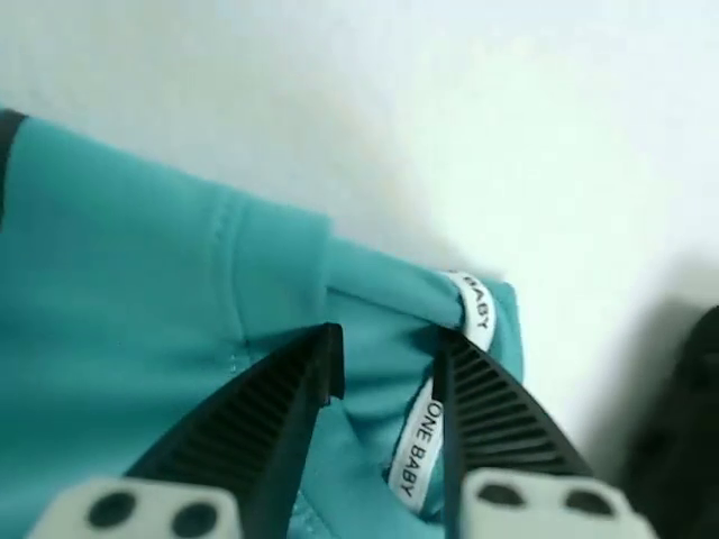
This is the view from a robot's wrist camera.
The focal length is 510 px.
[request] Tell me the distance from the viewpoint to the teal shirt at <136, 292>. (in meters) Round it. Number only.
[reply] 0.12
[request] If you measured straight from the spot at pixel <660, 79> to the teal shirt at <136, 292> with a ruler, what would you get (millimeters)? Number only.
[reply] 137
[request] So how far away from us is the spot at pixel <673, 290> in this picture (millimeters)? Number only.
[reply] 136
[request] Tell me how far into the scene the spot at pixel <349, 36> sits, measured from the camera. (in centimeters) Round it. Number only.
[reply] 12
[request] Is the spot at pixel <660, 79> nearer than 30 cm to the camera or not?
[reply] yes
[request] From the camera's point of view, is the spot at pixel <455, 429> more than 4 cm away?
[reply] yes
